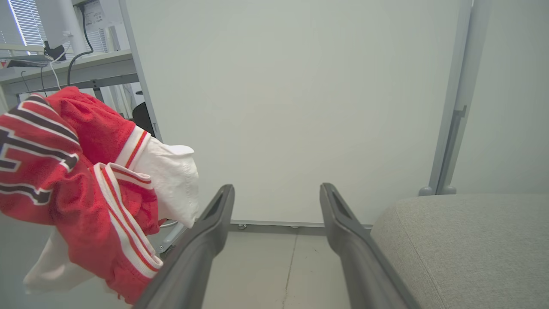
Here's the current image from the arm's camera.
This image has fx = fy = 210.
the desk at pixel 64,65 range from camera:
819 millimetres
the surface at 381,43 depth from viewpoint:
573 millimetres
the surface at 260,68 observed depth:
650 millimetres
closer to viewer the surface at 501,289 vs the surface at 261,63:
The surface at 501,289
